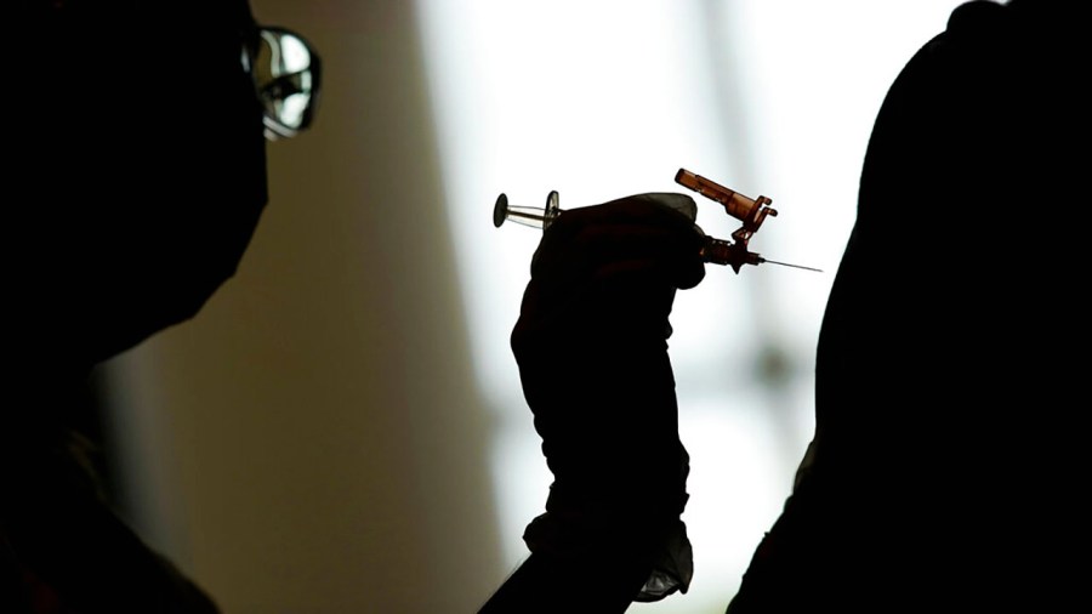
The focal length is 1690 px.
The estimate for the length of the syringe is 5.8in.
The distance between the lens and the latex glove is 28.4in.
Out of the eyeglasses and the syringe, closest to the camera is the eyeglasses.
